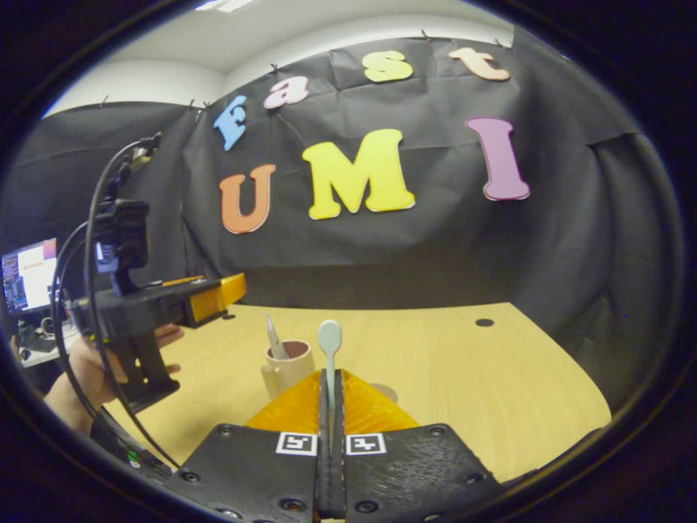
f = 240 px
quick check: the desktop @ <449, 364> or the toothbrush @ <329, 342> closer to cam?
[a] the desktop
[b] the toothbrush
[b] the toothbrush
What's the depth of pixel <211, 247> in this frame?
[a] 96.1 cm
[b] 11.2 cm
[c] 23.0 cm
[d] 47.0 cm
[a] 96.1 cm
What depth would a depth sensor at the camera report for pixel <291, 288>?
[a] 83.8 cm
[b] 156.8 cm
[a] 83.8 cm
